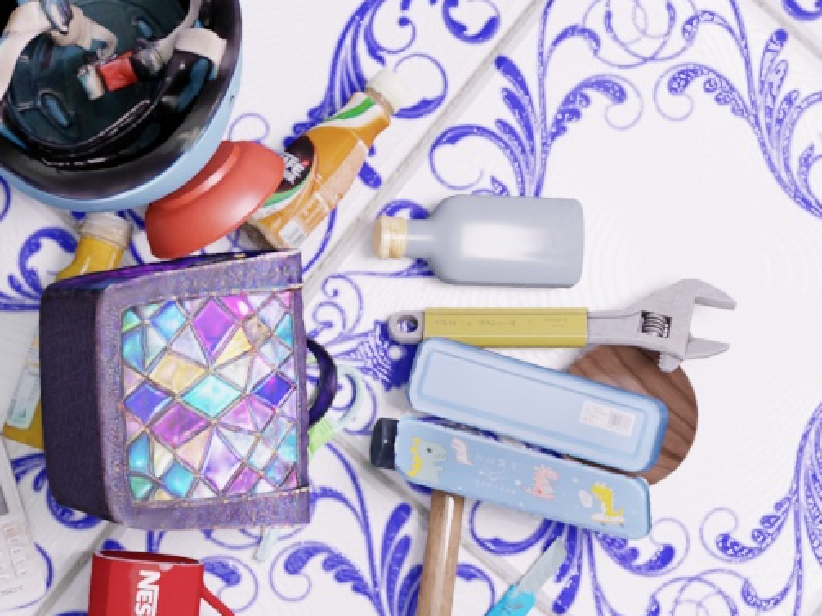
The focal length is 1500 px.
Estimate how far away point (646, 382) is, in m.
1.19
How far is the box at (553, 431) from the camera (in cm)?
115.9
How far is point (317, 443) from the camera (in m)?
1.17
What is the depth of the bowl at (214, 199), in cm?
112.1
